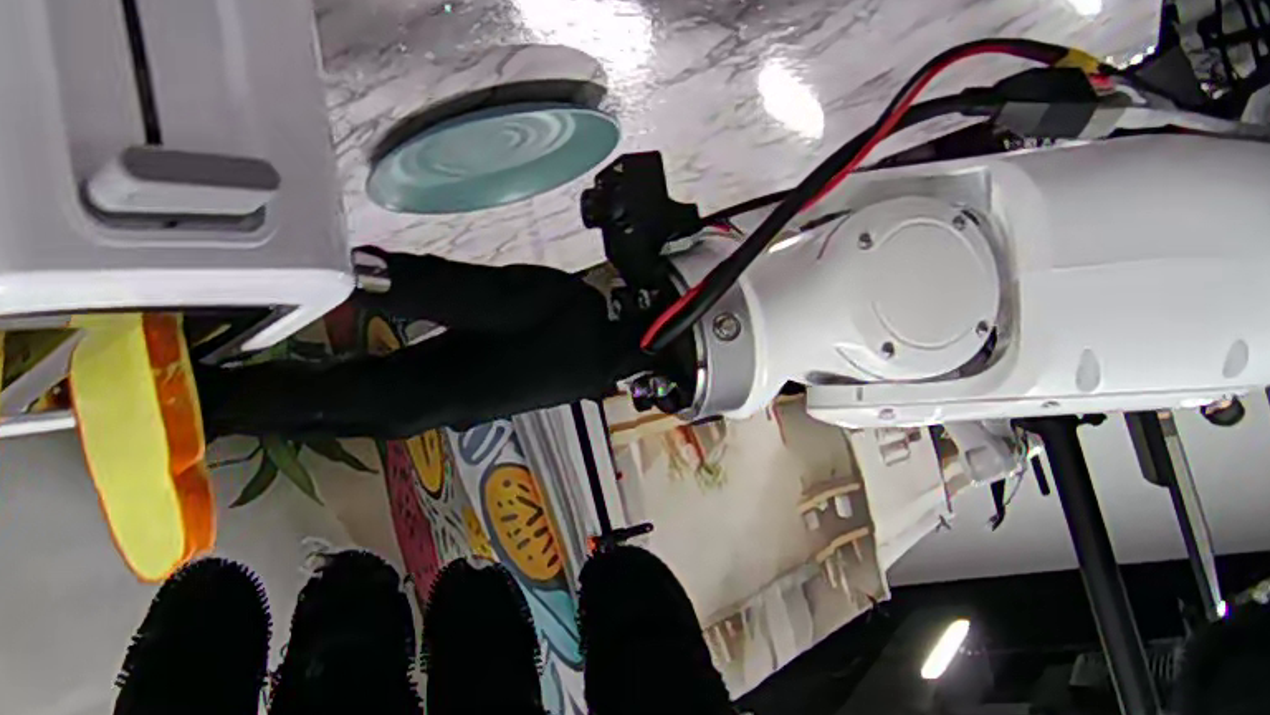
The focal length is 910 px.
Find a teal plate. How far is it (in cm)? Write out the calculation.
Location: (501, 154)
Edge pixels: (369, 193), (615, 121)
Span in pixels = √((615 - 369)² + (193 - 121)²) = 256 px
Physical span ≈ 17.7 cm
Depth = focal length × physical span / span in pixels = 910 × 17.7 / 256 = 62.9 cm
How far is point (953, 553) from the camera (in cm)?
511.9
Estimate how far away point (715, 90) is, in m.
0.644
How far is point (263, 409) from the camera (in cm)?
34.8
